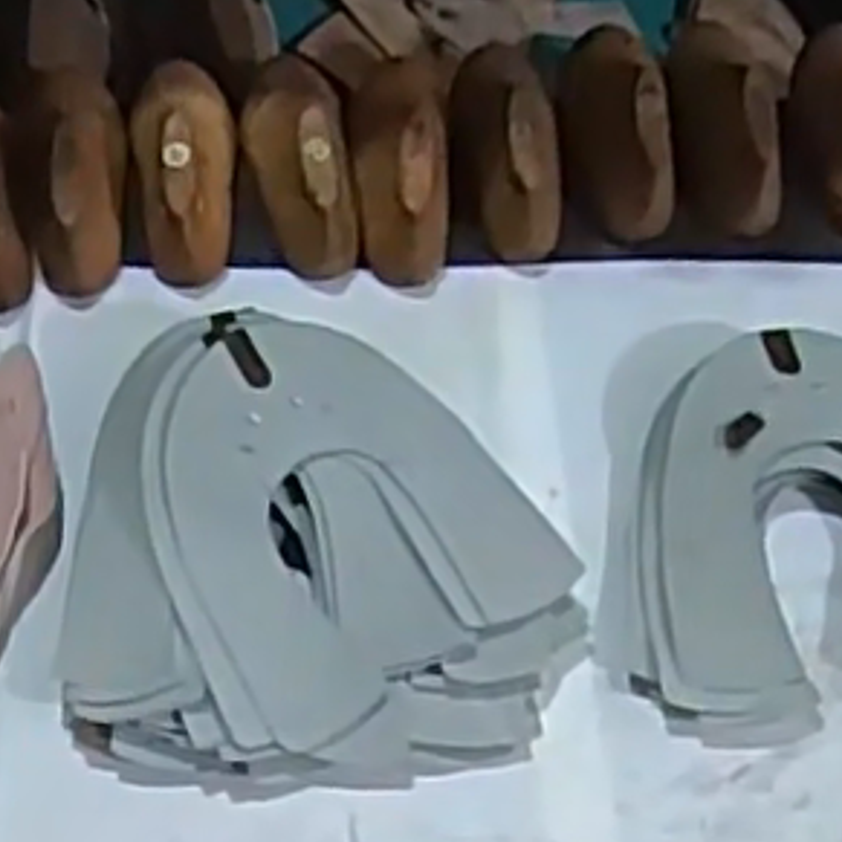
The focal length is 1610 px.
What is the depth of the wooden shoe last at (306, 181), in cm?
79.6
